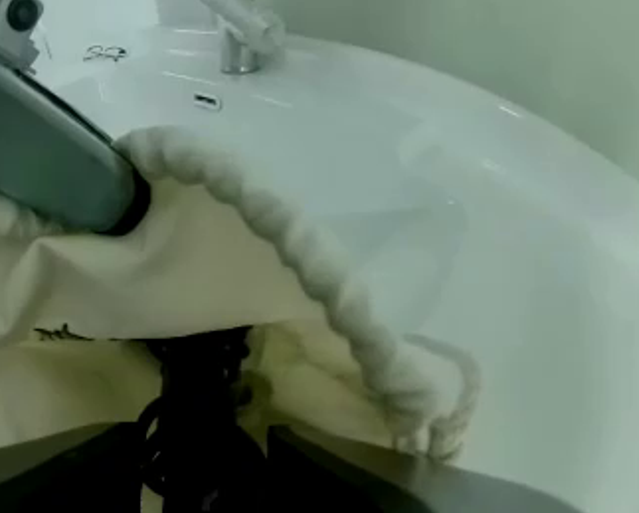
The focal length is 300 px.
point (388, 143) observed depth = 11.4 inches.
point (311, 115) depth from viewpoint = 12.0 inches.
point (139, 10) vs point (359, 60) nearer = Point (359, 60).
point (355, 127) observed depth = 11.7 inches.
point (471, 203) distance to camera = 10.4 inches.
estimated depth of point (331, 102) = 12.4 inches.
